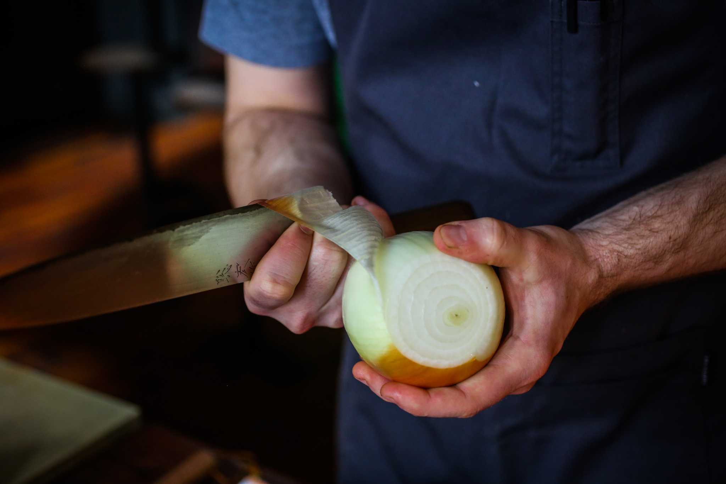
- depth at the onion seen at (406,295): 49 centimeters
- the spot at (266,55) depth: 73 centimeters
- the spot at (469,249) depth value: 46 centimeters
- more distant of the spot at (422,89) / the spot at (242,235): the spot at (422,89)
- distance from the onion seen at (406,295) to the spot at (422,89): 20 centimeters
- distance between the spot at (242,235) and the spot at (469,249): 13 centimeters
